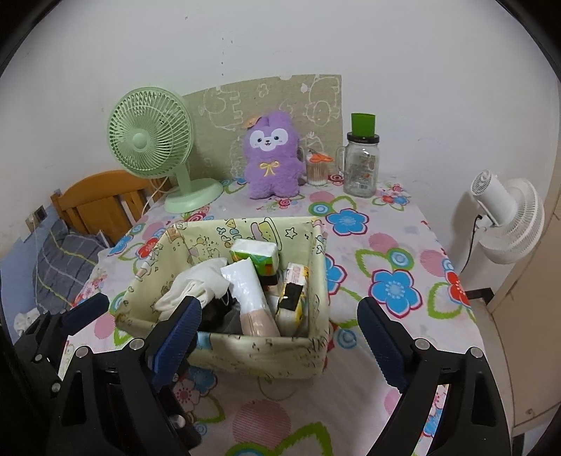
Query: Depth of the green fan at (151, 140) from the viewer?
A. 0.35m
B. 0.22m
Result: A
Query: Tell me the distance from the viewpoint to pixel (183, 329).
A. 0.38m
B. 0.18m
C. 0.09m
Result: C
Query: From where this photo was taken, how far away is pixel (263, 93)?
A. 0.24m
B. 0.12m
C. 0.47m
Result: C
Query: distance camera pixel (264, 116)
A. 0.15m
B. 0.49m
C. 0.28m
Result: B
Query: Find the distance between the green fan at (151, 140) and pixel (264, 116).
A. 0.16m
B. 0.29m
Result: B
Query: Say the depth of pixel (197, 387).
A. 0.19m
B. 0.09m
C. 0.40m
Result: A
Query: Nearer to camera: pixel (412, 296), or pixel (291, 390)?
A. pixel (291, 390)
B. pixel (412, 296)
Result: A
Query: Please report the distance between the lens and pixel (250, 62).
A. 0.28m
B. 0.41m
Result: B
